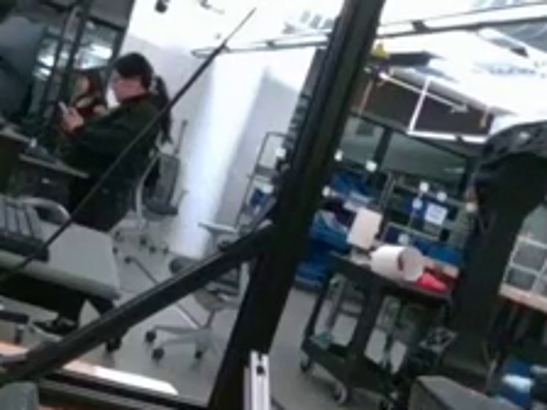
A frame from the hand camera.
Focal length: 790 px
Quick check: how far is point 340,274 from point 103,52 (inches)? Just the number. 71.7
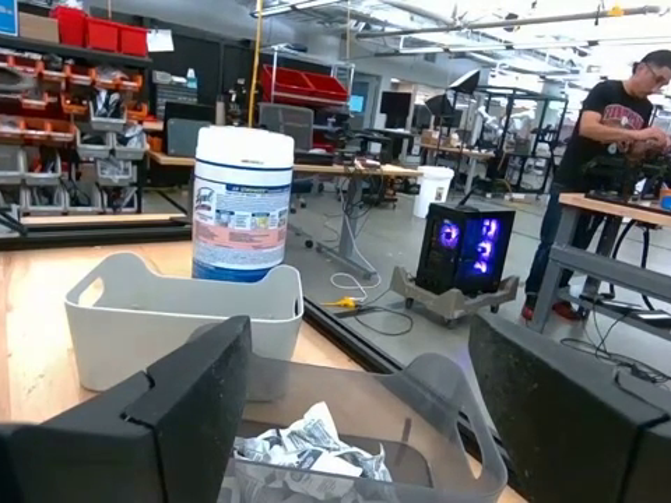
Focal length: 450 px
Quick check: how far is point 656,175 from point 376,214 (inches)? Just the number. 126.4
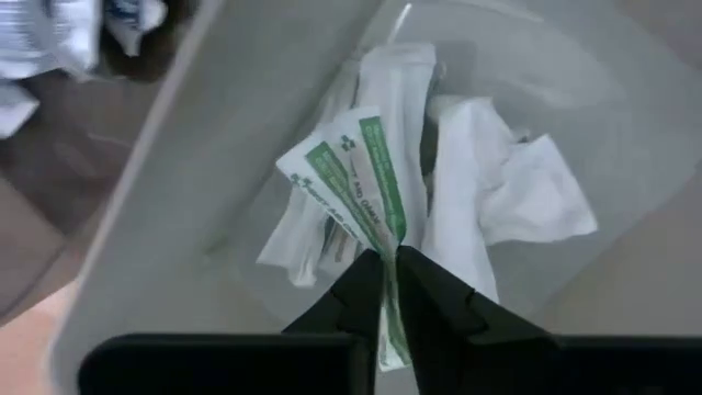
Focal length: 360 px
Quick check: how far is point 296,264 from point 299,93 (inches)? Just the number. 2.4
